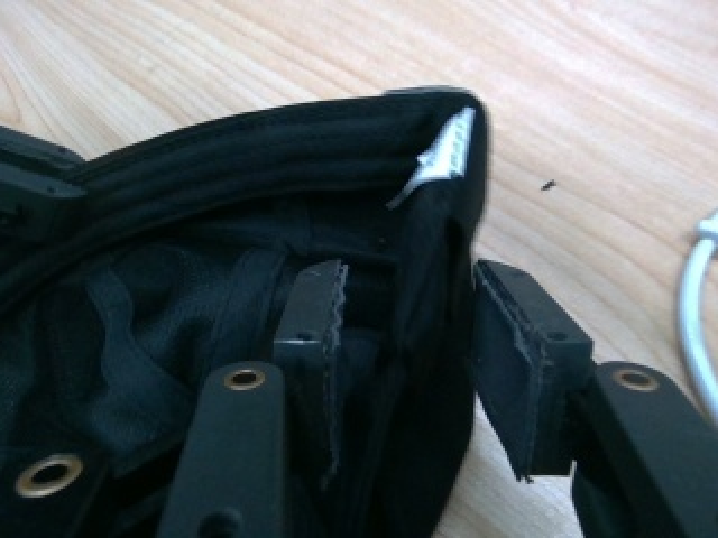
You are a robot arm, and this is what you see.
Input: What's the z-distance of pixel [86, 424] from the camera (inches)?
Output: Roughly 5.5 in.
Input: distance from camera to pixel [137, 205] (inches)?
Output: Roughly 6.4 in.
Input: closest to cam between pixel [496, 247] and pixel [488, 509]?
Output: Pixel [488, 509].
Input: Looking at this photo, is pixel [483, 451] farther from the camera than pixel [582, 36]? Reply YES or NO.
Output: NO.
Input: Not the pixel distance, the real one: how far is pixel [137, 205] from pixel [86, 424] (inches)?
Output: Roughly 2.8 in.
